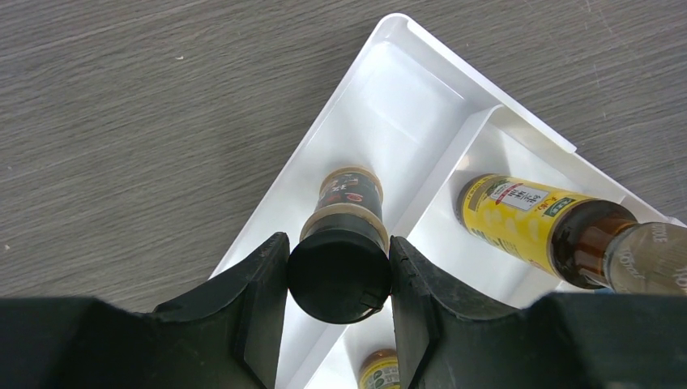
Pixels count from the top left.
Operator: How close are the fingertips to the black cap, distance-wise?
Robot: 3 cm
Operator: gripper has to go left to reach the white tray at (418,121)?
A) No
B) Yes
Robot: A
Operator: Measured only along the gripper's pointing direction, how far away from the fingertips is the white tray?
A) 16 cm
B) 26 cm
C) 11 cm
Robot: C
